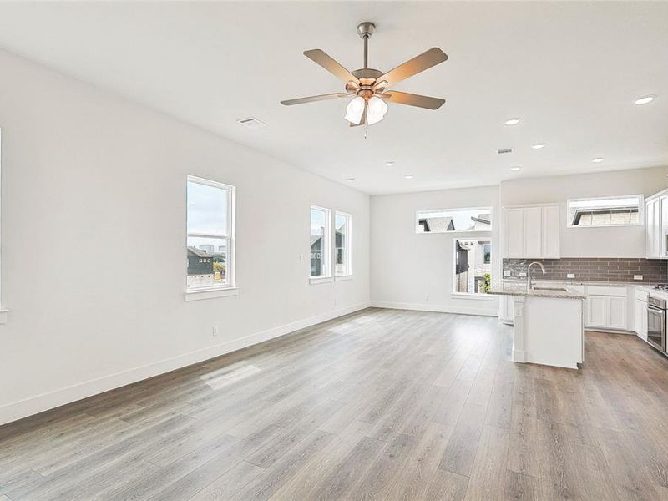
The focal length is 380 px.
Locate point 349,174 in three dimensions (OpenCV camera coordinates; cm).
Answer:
(28, -143, 715)

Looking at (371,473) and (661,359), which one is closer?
(371,473)

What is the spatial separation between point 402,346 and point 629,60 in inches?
161

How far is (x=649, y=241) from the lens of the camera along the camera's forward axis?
21.7ft

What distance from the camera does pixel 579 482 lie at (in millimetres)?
2347

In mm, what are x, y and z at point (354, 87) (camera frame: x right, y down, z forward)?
(139, -1137, 2658)

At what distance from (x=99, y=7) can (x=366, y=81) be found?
5.81ft

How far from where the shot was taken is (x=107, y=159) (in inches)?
142

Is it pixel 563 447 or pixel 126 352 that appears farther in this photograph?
pixel 126 352

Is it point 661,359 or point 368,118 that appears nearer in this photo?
point 368,118

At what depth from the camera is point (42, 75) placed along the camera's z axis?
3.11 metres

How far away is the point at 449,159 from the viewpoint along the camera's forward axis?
6.08m

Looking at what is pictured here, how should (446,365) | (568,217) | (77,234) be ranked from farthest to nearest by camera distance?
(568,217) > (446,365) > (77,234)

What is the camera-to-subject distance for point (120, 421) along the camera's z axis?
118 inches

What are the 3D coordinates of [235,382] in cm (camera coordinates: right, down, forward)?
(-104, 138, 394)

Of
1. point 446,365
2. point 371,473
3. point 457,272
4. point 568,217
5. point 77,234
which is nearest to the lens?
point 371,473

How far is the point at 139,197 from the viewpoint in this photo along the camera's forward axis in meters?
3.91

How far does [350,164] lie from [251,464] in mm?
4994

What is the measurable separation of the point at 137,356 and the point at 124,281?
2.61 feet

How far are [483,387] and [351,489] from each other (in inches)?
88.0

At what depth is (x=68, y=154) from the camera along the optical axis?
10.8 feet

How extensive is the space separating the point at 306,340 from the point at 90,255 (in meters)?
3.31

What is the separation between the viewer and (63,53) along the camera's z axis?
9.58ft
